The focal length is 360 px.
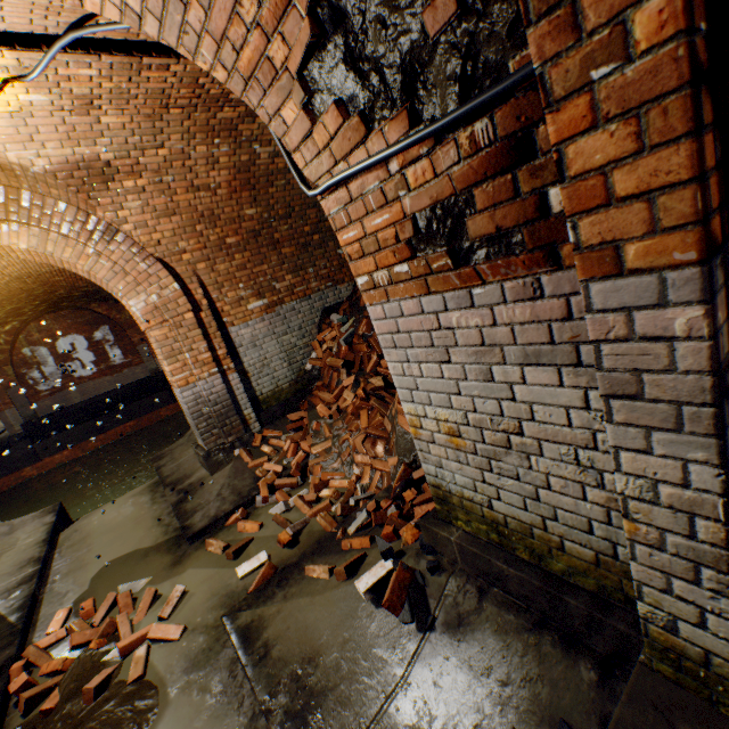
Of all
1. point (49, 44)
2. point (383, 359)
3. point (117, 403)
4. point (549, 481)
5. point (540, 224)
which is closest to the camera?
point (540, 224)

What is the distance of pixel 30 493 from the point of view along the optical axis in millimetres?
14164

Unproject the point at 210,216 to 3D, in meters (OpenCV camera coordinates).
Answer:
(-2.34, -2.24, 5.53)

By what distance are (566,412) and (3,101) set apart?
4.84 metres

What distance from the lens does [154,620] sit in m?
3.52

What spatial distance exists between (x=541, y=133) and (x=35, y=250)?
5.93 m

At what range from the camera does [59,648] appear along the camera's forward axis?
11.7 feet

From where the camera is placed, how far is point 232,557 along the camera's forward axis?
13.0ft

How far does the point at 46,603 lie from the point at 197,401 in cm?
292

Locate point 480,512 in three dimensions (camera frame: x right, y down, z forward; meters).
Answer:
(0.70, 0.89, 2.20)

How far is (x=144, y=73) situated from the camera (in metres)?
3.30

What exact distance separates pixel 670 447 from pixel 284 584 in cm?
321

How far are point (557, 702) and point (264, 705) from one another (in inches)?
69.7

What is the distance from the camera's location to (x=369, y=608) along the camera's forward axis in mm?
2598

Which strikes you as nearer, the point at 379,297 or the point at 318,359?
the point at 379,297

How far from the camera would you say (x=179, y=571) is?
4117 millimetres

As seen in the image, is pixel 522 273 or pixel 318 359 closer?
pixel 522 273

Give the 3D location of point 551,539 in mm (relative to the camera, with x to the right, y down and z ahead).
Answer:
(947, 883, 1842)

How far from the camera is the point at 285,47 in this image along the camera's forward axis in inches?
63.0

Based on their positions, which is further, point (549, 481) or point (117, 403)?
point (117, 403)

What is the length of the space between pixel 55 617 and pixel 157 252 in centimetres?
457

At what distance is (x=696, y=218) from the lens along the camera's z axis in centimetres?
80

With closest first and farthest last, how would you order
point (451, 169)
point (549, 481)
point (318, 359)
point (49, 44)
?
point (451, 169) < point (549, 481) < point (49, 44) < point (318, 359)
